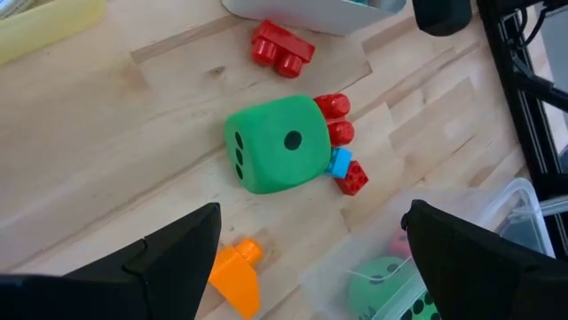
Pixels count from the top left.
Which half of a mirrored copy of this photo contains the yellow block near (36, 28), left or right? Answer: Right.
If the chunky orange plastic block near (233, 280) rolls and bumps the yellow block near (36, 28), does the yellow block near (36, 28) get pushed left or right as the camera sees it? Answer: Left.
